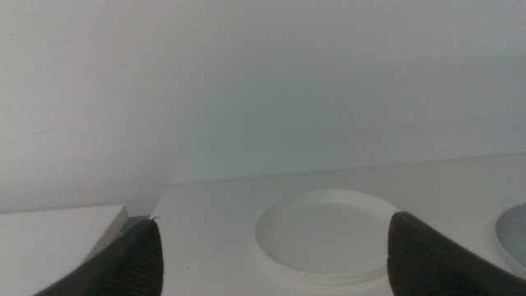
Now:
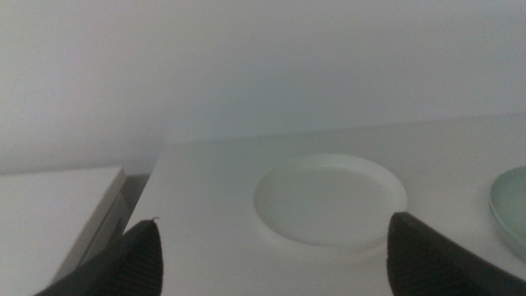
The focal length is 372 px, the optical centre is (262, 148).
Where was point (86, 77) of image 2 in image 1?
[96, 117]
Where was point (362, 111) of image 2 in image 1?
[363, 150]
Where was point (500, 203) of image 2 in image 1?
[506, 236]
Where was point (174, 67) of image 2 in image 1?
[180, 106]
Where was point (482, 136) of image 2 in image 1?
[485, 174]
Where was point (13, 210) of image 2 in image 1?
[13, 246]
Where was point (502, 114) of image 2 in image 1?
[503, 154]
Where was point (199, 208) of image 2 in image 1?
[200, 243]
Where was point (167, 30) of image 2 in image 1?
[175, 72]
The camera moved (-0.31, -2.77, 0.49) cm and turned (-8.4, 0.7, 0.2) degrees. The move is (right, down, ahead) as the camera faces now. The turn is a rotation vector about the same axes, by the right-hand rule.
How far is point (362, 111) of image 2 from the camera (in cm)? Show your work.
Match in image 1: (363, 150)
Lens distortion: small
Without the rotation = (363, 150) rotated by (8.4, -0.7, -0.2) degrees = (359, 95)
Disparity in y = 95 - 111 = -16 px
Pixels from centre = 95 - 148 = -53 px
Depth = (focal length · move down - pixels from centre · move ahead) / disparity = (372 · (-2.77) - (-53) · 0.49) / (-16) = (-1030.44 - (-25.97)) / (-16) = -1004.47 / (-16) = 62.8 cm
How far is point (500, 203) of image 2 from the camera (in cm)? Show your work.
Match in image 1: (506, 236)
Lens distortion: small
Without the rotation = (506, 236) rotated by (8.4, -0.7, -0.2) degrees = (494, 179)
Disparity in y = 179 - 203 = -24 px
Pixels from centre = 179 - 148 = 31 px
Depth = (focal length · move down - pixels from centre · move ahead) / disparity = (372 · (-2.77) - 31 · 0.49) / (-24) = (-1030.44 - 15.19) / (-24) = -1045.63 / (-24) = 43.6 cm
